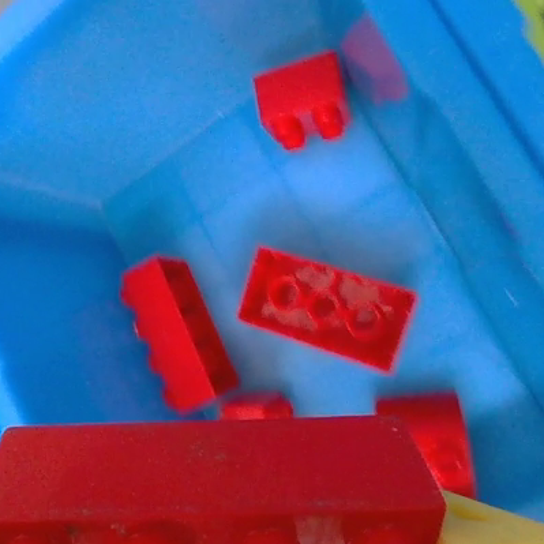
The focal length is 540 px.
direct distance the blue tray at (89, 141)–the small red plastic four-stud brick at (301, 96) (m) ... 0.08
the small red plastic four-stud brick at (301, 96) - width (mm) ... 32
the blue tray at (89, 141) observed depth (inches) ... 8
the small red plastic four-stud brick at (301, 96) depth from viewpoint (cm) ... 20
